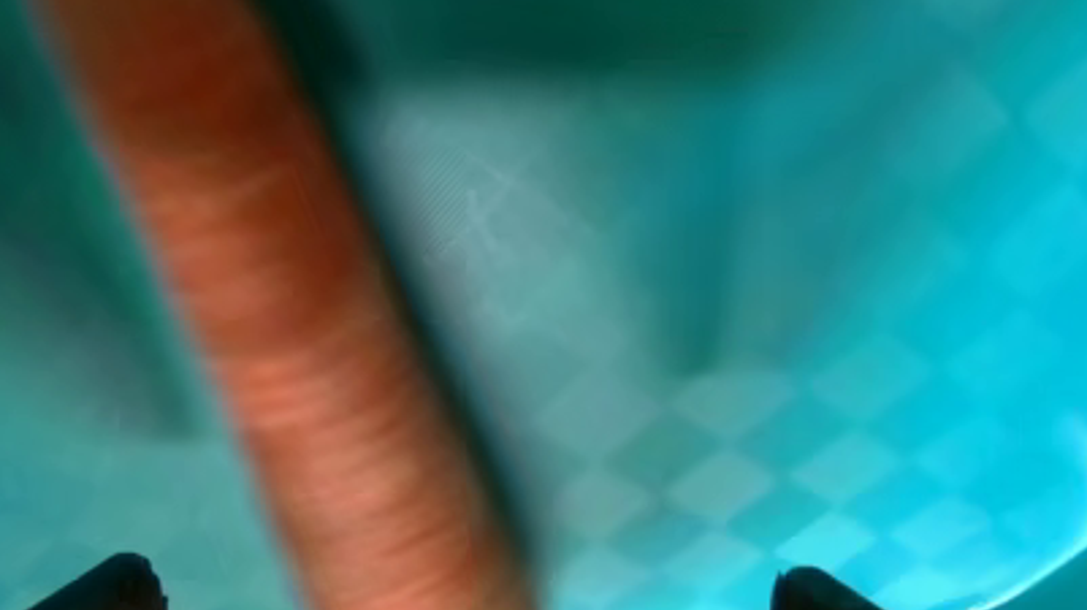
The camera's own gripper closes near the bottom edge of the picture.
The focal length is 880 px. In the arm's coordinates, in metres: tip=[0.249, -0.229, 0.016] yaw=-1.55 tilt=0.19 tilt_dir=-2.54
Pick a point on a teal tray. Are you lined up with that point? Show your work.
Teal tray: pixel (901, 207)
Spot straight below the gripper: (448, 497)
Gap right in the image ≈ 0.051 m
Gap up in the image ≈ 0.034 m
Image right, in the arm's axes = (cos(yaw), sin(yaw)) = (cos(-1.55), sin(-1.55)) = (0.021, -1.000)
Image up, in the arm's axes = (-sin(yaw), cos(yaw)) = (1.000, 0.021)
Move = gap right * image right + gap up * image up = 0.051 * (0.021, -1.000) + 0.034 * (1.000, 0.021) = (0.035, -0.050) m
New position = tip + move = (0.249, -0.229) + (0.035, -0.050) = (0.284, -0.279) m
Length of the move = sqrt(0.035^2 + (-0.050)^2) = 0.061 m
Lined up (within 0.02 m)? 0.061 >= 0.02, so no
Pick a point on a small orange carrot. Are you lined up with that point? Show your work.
Small orange carrot: pixel (302, 367)
Spot straight below the gripper: (448, 497)
Gap right in the image ≈ -0.016 m
Gap up in the image ≈ 0.022 m
Image right, in the arm's axes = (cos(yaw), sin(yaw)) = (cos(-1.55), sin(-1.55)) = (0.021, -1.000)
Image up, in the arm's axes = (-sin(yaw), cos(yaw)) = (1.000, 0.021)
Move = gap right * image right + gap up * image up = -0.016 * (0.021, -1.000) + 0.022 * (1.000, 0.021) = (0.022, 0.016) m
New position = tip + move = (0.249, -0.229) + (0.022, 0.016) = (0.271, -0.213) m
Length of the move = sqrt(0.022^2 + 0.016^2) = 0.027 m
Lined up (within 0.02 m)? 0.027 >= 0.02, so no
